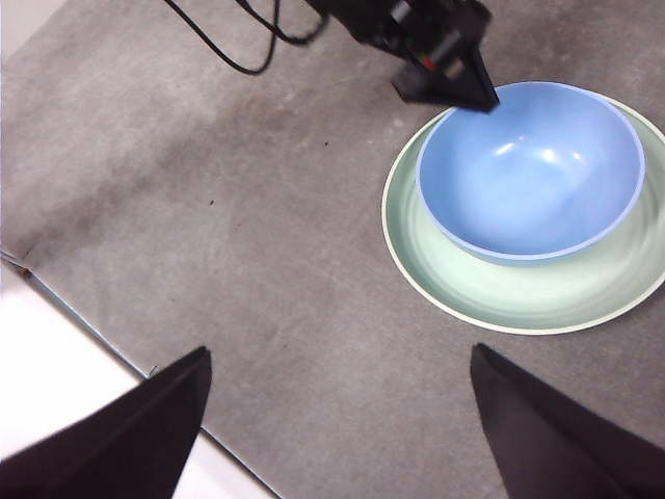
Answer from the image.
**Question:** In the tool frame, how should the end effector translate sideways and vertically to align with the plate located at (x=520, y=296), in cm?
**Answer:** 12.2 cm right, 7.5 cm down

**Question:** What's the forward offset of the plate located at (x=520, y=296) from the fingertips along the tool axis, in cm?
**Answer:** 18.3 cm

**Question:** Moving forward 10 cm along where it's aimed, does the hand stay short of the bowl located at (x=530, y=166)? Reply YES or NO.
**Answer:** YES

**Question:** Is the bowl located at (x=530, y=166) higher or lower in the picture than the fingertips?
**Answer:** higher

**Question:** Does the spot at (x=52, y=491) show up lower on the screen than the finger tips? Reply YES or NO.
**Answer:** YES

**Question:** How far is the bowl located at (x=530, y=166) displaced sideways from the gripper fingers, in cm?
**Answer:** 14.7 cm right

